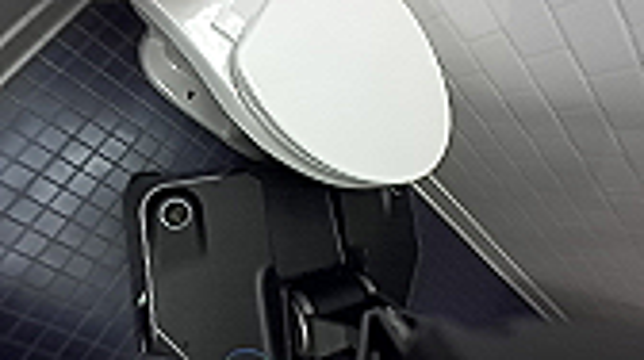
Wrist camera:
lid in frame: Yes
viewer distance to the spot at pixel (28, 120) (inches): 28.7
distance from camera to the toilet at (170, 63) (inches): 33.4
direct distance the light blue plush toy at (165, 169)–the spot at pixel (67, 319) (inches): Light blue plush toy not found
